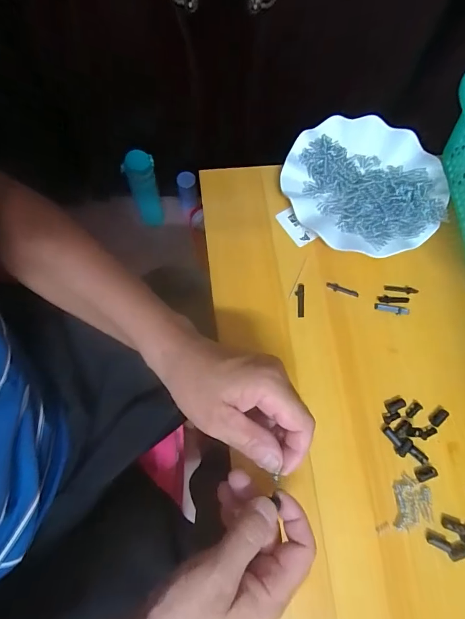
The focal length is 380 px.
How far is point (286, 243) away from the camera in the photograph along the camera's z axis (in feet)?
1.405

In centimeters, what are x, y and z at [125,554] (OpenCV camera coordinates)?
(-12.3, 28.1, 43.1)

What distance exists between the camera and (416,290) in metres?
0.413

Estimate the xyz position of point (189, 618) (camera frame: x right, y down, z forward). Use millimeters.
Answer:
(-26, 187, 228)

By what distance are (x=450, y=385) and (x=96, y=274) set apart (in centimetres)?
36.0

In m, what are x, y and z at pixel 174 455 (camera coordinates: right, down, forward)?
(-0.083, 0.208, 0.534)

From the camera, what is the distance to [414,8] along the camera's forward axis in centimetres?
54.7

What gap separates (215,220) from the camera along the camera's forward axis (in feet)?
1.419

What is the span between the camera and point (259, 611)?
24.0cm

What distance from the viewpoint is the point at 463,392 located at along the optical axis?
0.382 metres

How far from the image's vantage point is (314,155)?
44.2 centimetres

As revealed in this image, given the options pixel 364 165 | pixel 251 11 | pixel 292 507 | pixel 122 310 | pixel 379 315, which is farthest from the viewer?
pixel 251 11

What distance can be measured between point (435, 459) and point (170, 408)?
27.1 cm

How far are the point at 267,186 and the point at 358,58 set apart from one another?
0.381 metres

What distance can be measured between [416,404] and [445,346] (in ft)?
0.240

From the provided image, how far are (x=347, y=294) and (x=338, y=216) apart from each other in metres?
0.092

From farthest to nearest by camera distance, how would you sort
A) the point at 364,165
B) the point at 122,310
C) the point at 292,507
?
1. the point at 364,165
2. the point at 122,310
3. the point at 292,507

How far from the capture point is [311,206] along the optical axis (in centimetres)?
43.0

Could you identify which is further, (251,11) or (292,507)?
(251,11)

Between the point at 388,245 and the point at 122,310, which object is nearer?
the point at 122,310

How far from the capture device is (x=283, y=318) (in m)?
0.398

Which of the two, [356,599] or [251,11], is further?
[251,11]

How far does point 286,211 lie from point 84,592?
47.7 centimetres
